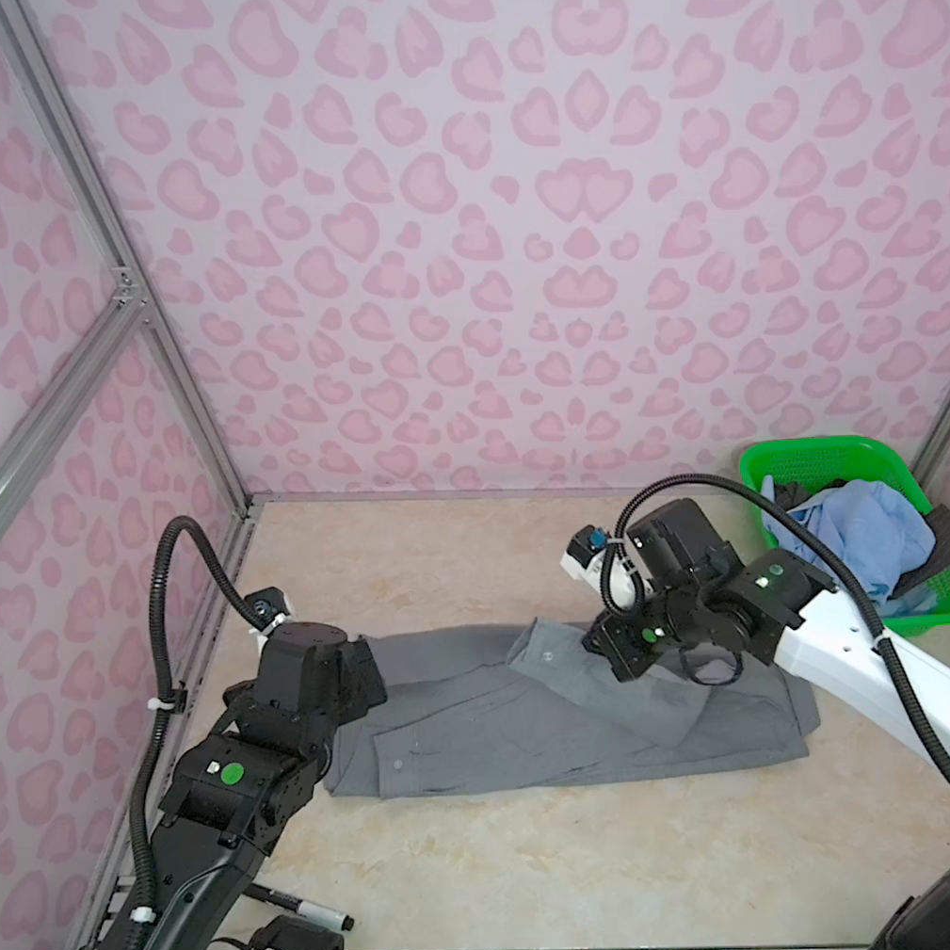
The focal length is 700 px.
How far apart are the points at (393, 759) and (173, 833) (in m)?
0.440
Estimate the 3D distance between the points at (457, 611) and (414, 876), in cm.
38.1
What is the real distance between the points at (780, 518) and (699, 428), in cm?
59.6
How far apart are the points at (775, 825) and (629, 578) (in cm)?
42.2
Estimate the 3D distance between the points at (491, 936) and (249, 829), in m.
0.437
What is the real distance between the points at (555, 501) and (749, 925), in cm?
69.6
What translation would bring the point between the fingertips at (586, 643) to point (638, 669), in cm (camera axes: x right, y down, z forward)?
4.4, 1.3, -9.9
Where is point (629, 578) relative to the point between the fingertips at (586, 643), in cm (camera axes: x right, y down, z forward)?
3.6, -7.5, -9.6
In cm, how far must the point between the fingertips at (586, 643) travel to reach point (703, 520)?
23.4
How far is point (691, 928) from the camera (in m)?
0.804
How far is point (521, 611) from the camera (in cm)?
106.9
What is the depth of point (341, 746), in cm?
92.6
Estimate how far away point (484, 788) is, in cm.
88.7
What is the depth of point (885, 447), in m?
1.177
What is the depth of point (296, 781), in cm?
50.8
